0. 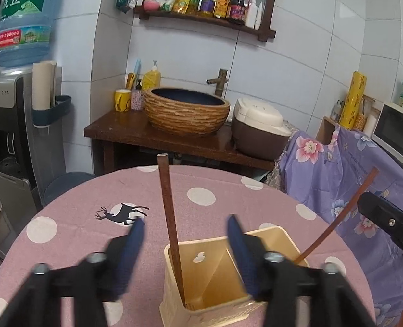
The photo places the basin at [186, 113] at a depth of 0.71 m.
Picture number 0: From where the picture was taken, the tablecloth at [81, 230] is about 0.31 m away.
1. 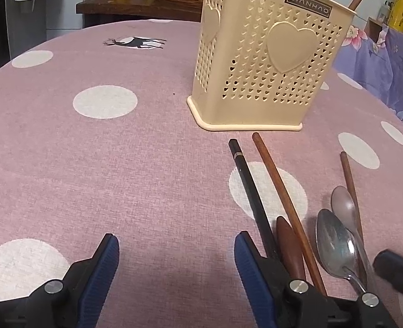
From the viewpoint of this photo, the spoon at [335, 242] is 0.17 m away.
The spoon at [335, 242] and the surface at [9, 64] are 0.47 m apart.
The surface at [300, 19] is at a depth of 0.18 m.
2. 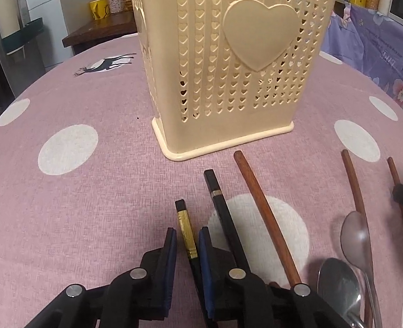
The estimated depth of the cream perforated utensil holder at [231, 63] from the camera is 0.12 m.
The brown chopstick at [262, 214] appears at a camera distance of 0.14 m.
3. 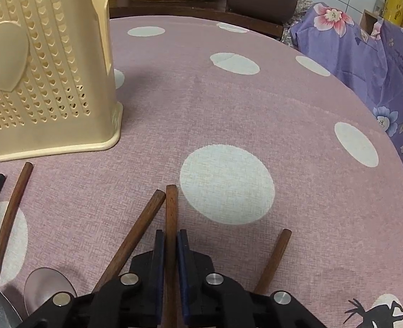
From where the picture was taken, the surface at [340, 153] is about 0.20 m away.
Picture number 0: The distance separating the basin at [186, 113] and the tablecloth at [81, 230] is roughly 0.53 m.
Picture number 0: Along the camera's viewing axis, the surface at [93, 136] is 0.71 m out.
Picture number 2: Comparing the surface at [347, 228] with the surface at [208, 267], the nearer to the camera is the surface at [208, 267].
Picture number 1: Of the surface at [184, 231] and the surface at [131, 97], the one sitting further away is the surface at [131, 97].
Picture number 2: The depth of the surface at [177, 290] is 0.10 m.
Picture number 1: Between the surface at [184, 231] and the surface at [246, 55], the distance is 0.15 m.
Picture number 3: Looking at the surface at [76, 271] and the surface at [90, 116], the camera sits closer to the surface at [76, 271].
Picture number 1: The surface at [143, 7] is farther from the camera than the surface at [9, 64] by 0.39 m.
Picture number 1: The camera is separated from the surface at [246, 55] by 0.20 m.
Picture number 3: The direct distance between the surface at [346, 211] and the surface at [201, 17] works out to 0.62 m.
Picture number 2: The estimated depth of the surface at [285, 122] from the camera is 0.19 m.
